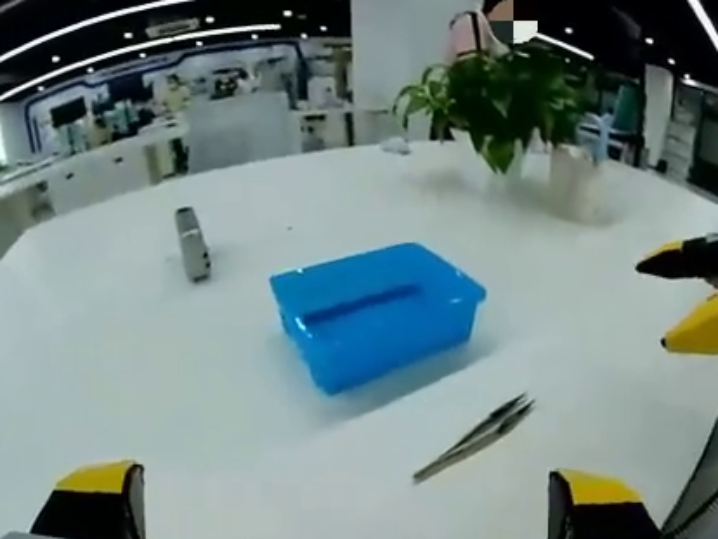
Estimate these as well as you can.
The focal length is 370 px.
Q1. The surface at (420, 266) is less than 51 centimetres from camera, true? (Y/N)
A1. Y

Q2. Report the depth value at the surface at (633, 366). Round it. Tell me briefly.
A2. The surface at (633, 366) sits about 29 centimetres away.

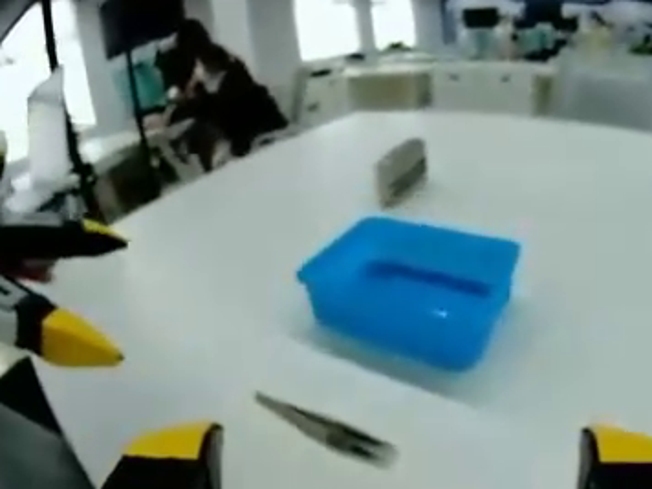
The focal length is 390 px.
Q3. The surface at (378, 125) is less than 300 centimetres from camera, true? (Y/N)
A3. Y

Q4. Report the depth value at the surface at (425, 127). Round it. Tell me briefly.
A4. The surface at (425, 127) sits about 97 centimetres away.

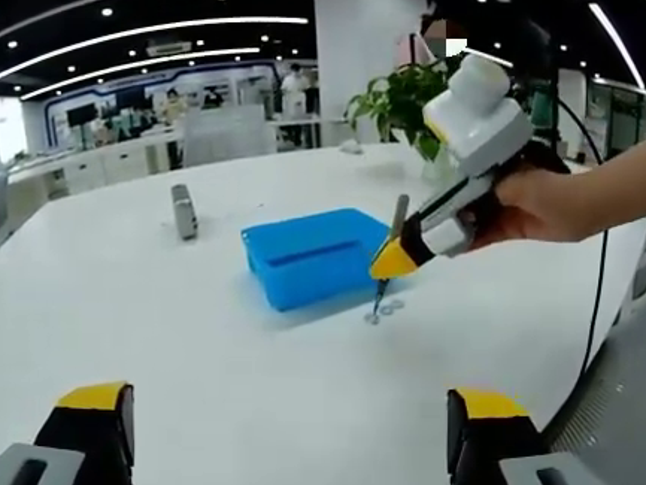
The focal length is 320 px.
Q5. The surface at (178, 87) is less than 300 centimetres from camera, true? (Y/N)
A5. N

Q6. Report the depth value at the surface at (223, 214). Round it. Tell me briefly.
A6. The surface at (223, 214) sits about 60 centimetres away.

